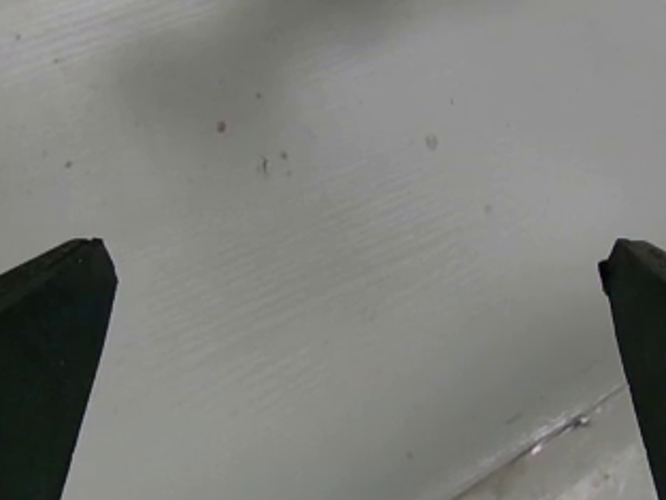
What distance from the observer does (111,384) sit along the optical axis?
36.9 cm

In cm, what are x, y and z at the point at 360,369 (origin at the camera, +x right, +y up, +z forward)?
(1.4, -5.6, 40.2)

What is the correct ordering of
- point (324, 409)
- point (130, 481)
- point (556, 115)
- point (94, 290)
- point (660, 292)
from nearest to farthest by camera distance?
point (660, 292) < point (94, 290) < point (130, 481) < point (324, 409) < point (556, 115)

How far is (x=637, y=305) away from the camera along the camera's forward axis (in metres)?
0.133

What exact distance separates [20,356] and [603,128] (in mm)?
403

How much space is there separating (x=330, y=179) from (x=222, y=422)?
12.3cm

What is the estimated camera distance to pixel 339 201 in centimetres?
41.0

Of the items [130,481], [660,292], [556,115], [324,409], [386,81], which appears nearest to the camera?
[660,292]

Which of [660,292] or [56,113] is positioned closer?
[660,292]

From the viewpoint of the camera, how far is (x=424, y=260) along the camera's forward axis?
419 mm

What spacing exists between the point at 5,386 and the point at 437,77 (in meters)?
0.352

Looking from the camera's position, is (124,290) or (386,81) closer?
(124,290)

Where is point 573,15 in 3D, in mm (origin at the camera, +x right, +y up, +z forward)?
(140, 136, 467)

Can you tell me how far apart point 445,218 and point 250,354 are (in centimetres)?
12.0

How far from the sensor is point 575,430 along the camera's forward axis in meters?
0.429

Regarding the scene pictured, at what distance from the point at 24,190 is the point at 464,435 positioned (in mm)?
233

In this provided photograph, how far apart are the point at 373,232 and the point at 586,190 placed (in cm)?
12.9

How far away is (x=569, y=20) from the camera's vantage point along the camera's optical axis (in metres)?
0.465

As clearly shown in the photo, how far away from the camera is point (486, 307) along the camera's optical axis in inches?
16.73

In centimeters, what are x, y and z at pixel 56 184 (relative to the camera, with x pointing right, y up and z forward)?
(-12.1, 2.9, 37.3)

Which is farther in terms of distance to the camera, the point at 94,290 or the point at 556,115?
the point at 556,115

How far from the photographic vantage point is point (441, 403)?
0.411 m

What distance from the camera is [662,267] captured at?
4.81 inches
